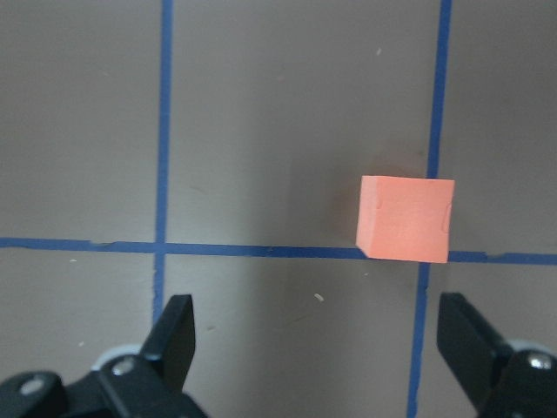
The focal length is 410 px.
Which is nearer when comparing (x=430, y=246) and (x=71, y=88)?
(x=430, y=246)

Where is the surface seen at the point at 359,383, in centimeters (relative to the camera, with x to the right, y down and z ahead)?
(6.8, 16.4, 37.9)

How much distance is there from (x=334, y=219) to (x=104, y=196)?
0.210m

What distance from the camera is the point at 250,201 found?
369 millimetres

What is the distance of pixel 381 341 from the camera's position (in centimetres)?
37.6

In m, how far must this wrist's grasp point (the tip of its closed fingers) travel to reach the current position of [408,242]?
0.170

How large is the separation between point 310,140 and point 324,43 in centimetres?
8.6

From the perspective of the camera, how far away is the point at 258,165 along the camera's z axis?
0.367 metres

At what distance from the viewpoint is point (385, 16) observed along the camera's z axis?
0.355m

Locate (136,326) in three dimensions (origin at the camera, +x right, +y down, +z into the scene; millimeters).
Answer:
(-139, 110, 379)

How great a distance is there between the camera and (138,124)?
36.6cm

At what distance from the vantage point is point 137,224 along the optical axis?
372 millimetres

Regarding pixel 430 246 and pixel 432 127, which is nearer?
pixel 430 246

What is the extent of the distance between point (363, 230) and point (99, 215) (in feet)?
0.780

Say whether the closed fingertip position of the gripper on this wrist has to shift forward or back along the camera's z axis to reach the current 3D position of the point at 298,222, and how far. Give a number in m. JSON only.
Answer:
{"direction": "forward", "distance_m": 0.210}

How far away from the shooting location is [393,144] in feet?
1.190

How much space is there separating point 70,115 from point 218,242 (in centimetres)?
17.6

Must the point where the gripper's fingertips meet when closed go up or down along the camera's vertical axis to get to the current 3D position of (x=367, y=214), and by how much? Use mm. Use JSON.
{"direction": "up", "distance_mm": 33}

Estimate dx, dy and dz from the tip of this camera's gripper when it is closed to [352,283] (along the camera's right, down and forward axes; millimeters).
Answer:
(49, 31, 213)

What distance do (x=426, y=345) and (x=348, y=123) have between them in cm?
21.6

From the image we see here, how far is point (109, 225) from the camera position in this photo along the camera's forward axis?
0.373 meters

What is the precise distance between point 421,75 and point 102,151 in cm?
29.3

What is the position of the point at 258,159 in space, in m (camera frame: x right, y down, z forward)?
(-0.025, -0.043, 0.366)

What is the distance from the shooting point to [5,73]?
0.365 m
